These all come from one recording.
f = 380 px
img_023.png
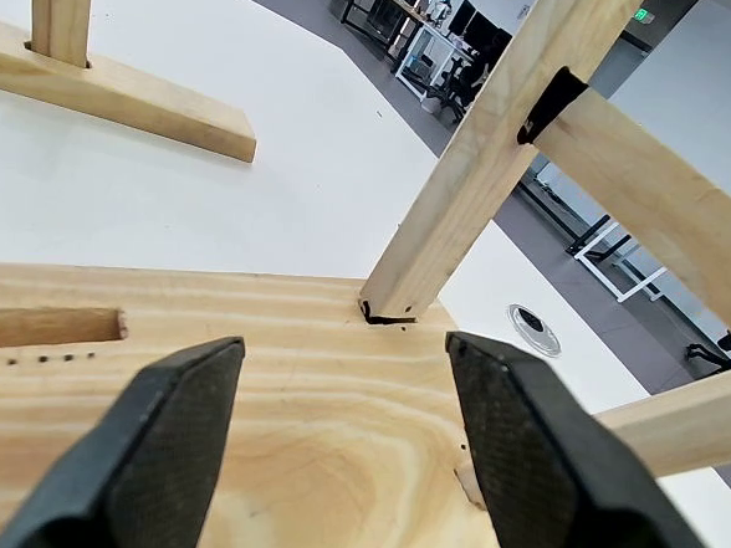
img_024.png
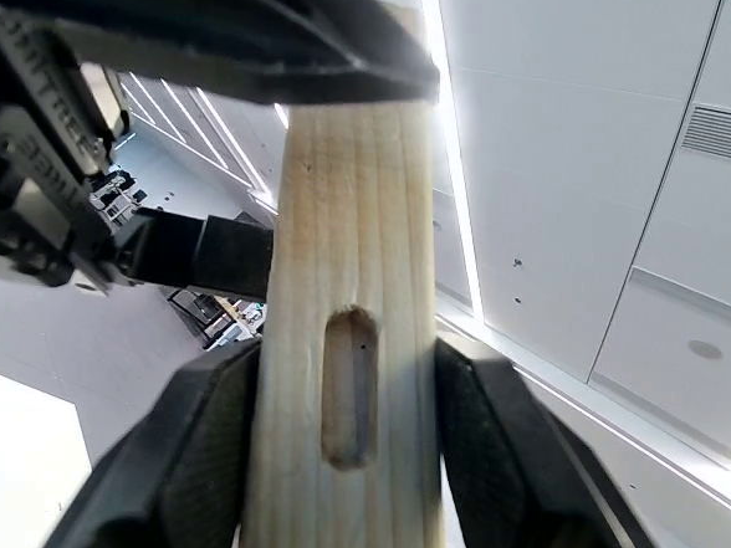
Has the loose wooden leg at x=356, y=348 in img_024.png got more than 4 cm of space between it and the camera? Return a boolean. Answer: true
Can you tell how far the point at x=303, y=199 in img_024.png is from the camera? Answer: The distance from the camera to the point at x=303, y=199 in img_024.png is 9.6 cm.
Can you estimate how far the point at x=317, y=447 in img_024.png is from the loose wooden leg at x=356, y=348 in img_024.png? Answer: The distance of the loose wooden leg at x=356, y=348 in img_024.png from the point at x=317, y=447 in img_024.png is about 2.3 cm.
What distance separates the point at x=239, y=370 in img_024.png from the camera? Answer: The point at x=239, y=370 in img_024.png has a depth from the camera of 7.3 cm.
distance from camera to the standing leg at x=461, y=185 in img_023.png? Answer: The camera is separated from the standing leg at x=461, y=185 in img_023.png by 16.3 cm.
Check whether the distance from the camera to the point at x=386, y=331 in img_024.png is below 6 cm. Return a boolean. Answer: false
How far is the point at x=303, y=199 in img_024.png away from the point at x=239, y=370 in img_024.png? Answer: Between the point at x=303, y=199 in img_024.png and the point at x=239, y=370 in img_024.png, the distance is 4.5 cm.
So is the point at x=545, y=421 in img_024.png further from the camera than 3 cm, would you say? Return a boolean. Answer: true
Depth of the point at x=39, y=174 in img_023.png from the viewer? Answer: The distance from the camera to the point at x=39, y=174 in img_023.png is 17.4 cm.
